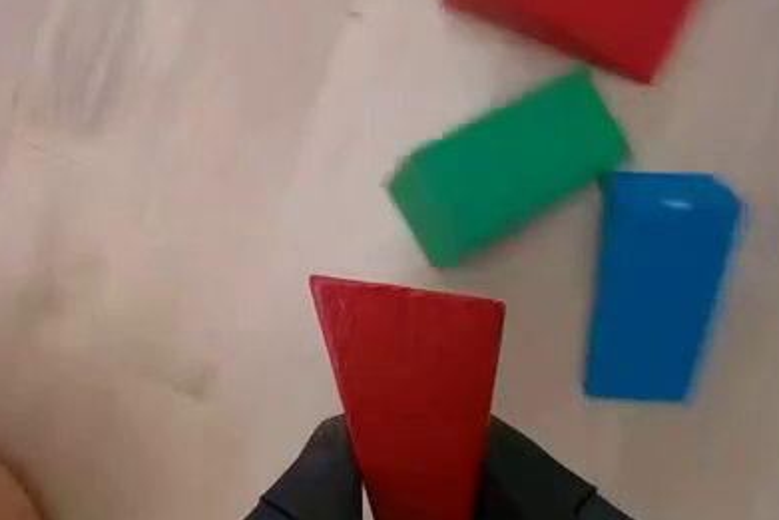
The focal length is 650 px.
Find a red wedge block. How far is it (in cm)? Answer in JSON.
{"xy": [411, 429], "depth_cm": 8.0}
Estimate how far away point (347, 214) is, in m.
0.193
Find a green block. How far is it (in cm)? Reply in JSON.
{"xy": [509, 164], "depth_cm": 16.9}
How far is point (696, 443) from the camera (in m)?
0.184
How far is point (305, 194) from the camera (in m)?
0.194
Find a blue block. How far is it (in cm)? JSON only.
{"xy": [660, 279], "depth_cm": 16.6}
